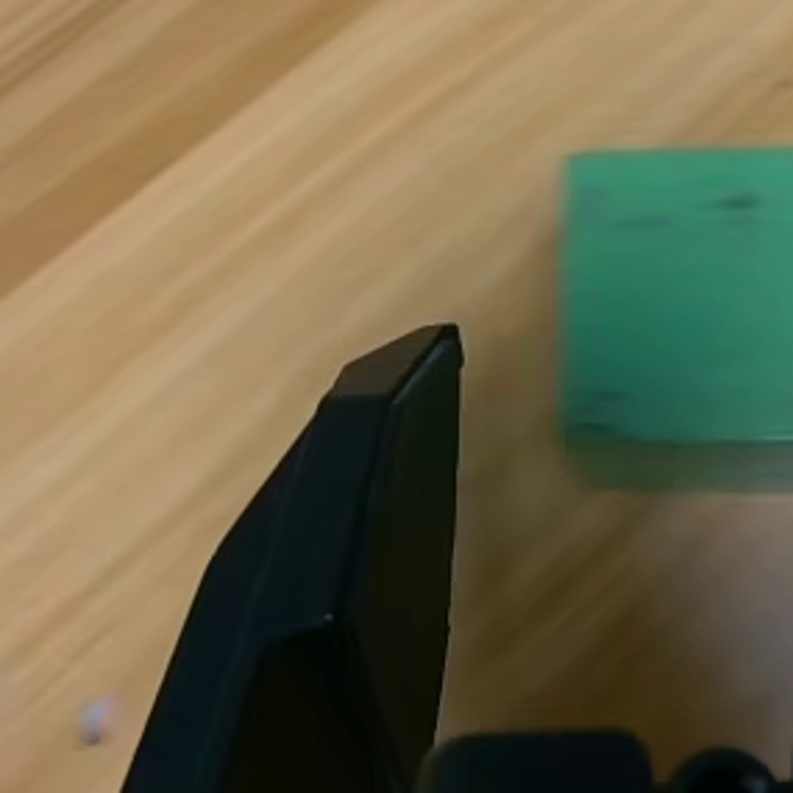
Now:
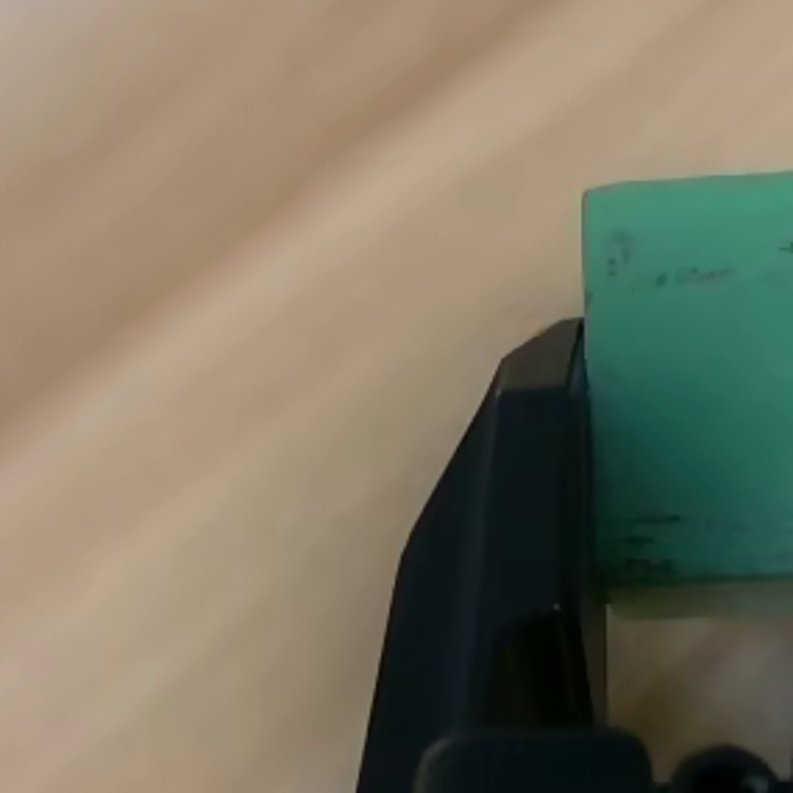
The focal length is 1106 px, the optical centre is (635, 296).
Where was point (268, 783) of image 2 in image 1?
hidden
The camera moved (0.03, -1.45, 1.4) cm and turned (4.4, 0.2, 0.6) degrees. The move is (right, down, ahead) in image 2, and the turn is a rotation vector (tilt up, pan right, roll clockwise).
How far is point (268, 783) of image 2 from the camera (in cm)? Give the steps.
Match in image 1: hidden, so can't triangulate
Estimated depth ~ 15.8 cm
